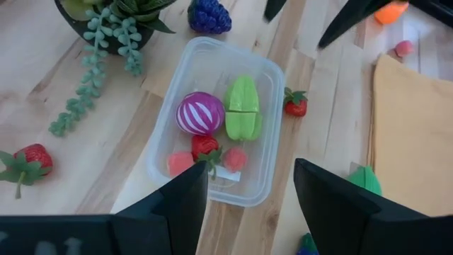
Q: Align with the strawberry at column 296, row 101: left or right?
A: right
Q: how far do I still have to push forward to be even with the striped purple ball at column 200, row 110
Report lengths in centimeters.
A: 13.0 centimeters
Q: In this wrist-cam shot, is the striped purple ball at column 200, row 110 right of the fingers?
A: no
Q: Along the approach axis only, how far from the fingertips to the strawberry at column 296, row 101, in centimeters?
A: 19.8 centimeters
